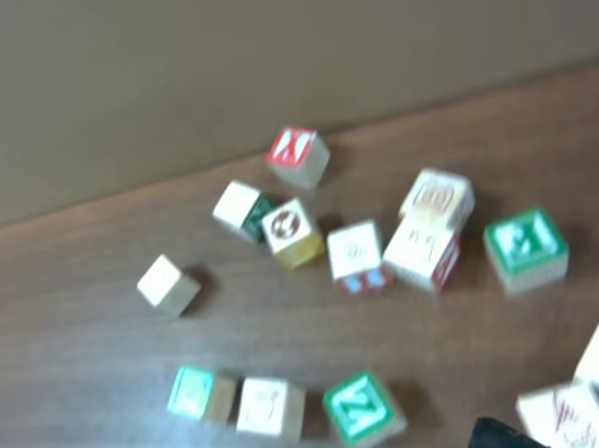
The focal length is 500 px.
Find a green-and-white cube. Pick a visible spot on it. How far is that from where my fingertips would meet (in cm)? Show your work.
Where the fingertips would meet: pixel (227, 441), depth ≈ 9.5 cm
Green-and-white cube: pixel (526, 245), depth ≈ 24.8 cm
Ahead = object depth - fingertip depth = 24.8 - 9.5 = 15.3 cm
Right of the fingertips ≈ 15.1 cm
Down from the fingertips ≈ -4.2 cm
Total distance = √(ahead² + right² + down²) = √(15.3² + 15.1² + (-4.2)²) = 21.9 cm
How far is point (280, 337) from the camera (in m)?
0.334
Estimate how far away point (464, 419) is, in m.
0.260
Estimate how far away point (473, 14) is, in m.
0.283
